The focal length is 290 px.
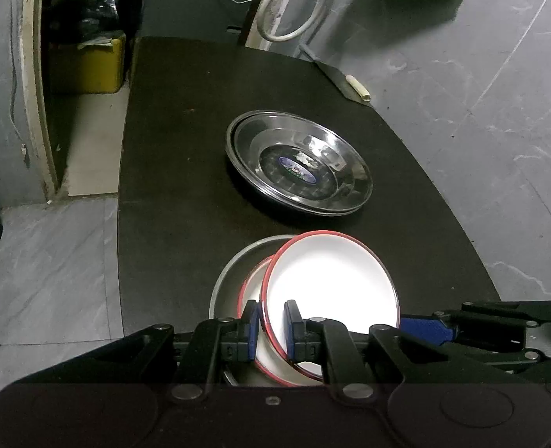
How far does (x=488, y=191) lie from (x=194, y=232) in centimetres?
42.8

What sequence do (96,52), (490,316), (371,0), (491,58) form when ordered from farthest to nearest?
(96,52) > (371,0) > (491,58) > (490,316)

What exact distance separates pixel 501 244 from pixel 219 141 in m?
0.43

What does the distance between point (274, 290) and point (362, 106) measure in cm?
51.9

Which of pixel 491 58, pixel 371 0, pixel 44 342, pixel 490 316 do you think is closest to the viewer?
pixel 490 316

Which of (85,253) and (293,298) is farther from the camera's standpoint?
(85,253)

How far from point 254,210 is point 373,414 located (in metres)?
0.23

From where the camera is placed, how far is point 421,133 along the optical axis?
0.47 metres

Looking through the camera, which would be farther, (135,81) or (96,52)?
(96,52)

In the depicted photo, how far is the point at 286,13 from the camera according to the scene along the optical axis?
2.319 ft

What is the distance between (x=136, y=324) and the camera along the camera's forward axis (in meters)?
0.17

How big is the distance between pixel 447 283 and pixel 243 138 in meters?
0.29

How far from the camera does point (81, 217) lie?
95.3cm

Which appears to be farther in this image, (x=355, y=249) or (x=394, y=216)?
(x=394, y=216)

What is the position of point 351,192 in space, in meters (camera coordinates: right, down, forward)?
(0.081, -0.034, 0.303)

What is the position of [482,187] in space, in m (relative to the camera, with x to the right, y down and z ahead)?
(0.329, -0.062, 0.377)

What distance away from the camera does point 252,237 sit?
25.2cm

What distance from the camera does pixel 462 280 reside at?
327mm

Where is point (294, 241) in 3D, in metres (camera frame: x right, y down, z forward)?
(0.010, 0.010, 0.158)

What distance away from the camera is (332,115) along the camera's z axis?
464mm

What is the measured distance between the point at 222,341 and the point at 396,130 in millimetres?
555

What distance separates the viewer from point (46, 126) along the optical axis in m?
0.74

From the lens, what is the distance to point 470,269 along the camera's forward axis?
35.0 cm
